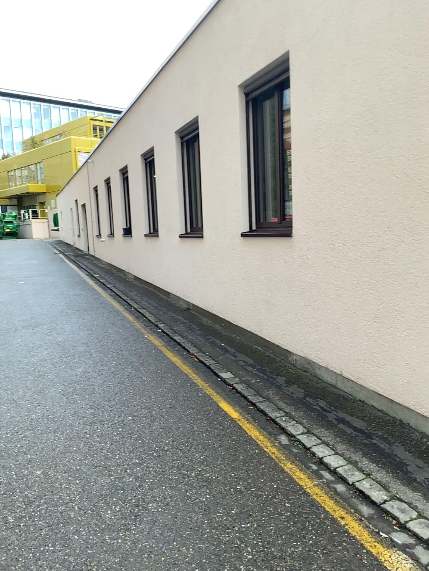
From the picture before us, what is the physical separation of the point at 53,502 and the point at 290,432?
168 cm

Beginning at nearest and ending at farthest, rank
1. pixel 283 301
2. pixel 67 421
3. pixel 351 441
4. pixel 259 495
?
pixel 259 495
pixel 351 441
pixel 67 421
pixel 283 301

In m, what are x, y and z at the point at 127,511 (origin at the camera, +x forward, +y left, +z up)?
(2.56, 0.46, -1.25)

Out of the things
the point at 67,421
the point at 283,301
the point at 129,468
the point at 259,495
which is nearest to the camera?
the point at 259,495

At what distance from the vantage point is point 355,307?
3879 millimetres

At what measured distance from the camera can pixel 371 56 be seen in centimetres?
344

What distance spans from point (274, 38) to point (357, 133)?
1.96 metres

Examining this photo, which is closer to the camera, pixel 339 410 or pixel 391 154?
pixel 391 154

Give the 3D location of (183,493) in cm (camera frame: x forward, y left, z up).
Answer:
(272, 17, -123)

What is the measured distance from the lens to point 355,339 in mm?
3926

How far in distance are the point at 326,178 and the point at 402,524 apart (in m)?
2.68

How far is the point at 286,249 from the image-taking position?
486 cm

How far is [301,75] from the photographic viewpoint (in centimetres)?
435

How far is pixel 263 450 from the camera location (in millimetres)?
3236

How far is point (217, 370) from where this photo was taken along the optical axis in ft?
16.1

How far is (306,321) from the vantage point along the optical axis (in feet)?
15.1

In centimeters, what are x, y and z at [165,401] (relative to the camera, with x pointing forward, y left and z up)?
(408, 41, -105)

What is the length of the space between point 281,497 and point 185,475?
601 mm

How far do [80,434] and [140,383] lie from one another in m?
1.12

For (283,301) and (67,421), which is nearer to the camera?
(67,421)

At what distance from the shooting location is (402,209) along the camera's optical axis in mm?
3281

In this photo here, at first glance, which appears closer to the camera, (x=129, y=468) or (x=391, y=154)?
(x=129, y=468)

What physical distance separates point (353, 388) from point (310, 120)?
237 centimetres
